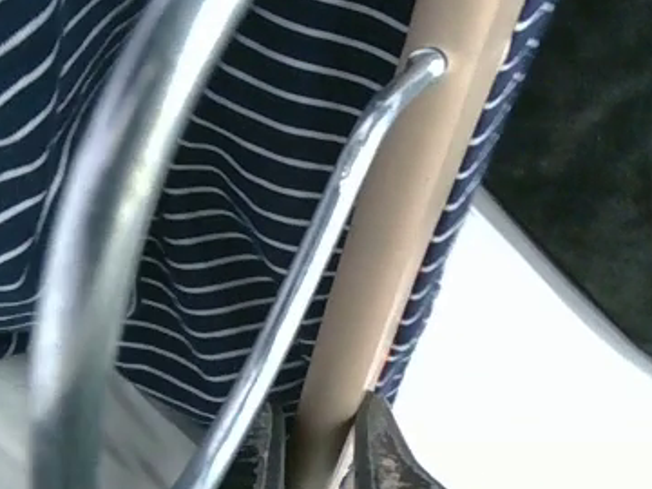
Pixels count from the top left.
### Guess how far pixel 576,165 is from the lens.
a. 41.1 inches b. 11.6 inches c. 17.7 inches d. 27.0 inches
c

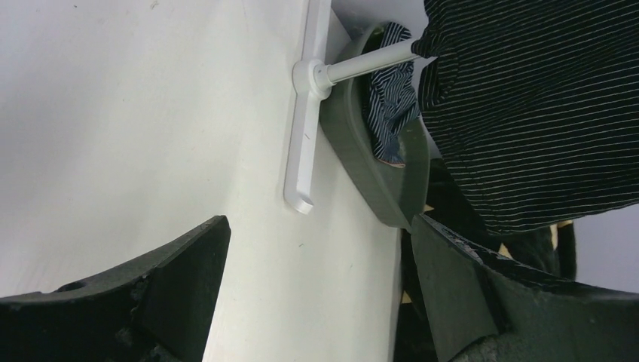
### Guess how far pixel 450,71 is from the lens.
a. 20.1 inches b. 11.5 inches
b

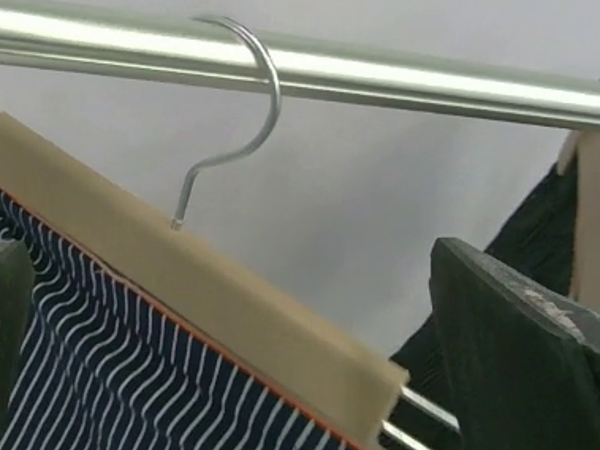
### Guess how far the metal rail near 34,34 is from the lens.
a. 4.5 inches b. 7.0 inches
b

